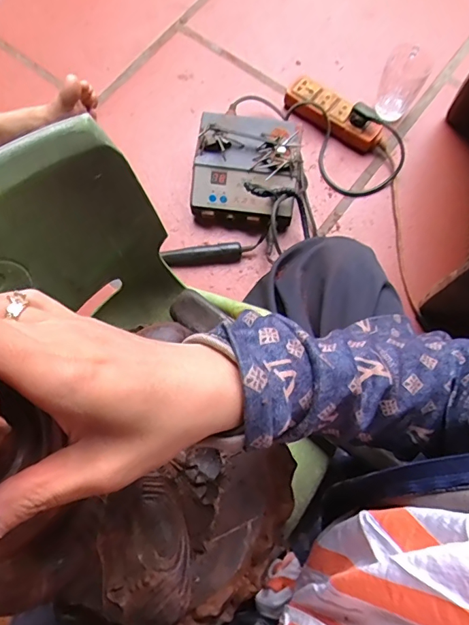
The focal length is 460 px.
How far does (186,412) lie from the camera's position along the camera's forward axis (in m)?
0.201

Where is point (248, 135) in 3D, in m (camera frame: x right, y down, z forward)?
(0.022, -0.291, 0.749)

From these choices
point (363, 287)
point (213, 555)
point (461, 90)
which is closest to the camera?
point (213, 555)

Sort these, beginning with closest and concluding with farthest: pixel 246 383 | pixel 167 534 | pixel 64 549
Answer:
pixel 246 383
pixel 64 549
pixel 167 534

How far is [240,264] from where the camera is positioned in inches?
30.95

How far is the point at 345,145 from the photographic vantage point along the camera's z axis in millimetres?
819

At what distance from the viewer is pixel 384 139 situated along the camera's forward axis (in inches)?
31.29

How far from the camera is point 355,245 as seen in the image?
559 millimetres

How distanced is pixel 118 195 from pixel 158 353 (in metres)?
0.192

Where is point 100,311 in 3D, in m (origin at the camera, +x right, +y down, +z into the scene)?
(-0.142, -0.001, 0.481)

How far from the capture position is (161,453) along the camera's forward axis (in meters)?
0.198

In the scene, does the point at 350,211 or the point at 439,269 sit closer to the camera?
the point at 350,211

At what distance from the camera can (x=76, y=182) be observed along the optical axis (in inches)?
12.86

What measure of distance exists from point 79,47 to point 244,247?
53.9cm

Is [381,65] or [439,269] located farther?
[439,269]

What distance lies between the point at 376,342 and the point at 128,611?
0.732 ft

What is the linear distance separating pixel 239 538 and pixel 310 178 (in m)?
0.650

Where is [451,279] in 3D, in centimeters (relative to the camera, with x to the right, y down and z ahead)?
(30.4, -4.6, 63.6)

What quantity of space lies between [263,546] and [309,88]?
0.755m

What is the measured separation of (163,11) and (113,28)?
105 millimetres

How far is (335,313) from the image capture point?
52.8 centimetres

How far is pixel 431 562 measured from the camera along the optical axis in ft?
0.697

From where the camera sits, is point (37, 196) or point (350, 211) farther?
point (350, 211)
